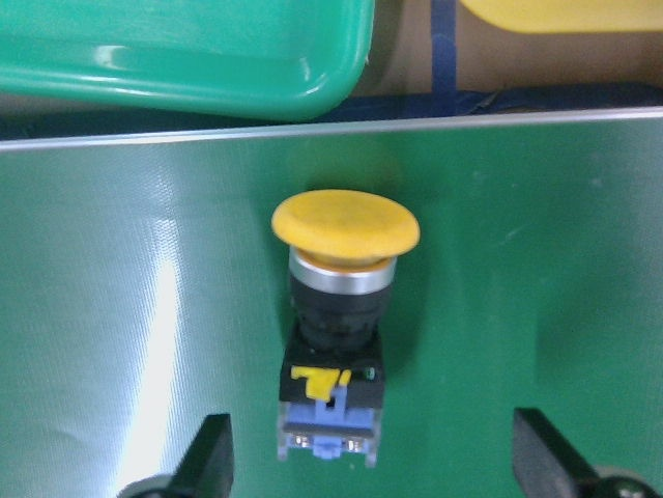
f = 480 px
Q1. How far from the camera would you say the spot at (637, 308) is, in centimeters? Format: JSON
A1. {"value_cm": 15.4}

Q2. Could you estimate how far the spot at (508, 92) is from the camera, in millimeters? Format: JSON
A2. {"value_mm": 199}

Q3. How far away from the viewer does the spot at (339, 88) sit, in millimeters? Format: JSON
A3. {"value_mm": 175}

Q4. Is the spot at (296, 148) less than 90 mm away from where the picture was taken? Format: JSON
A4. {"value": false}

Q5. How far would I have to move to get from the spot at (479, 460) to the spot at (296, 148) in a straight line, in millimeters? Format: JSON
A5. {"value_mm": 127}

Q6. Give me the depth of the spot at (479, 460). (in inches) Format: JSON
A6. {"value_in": 6.8}

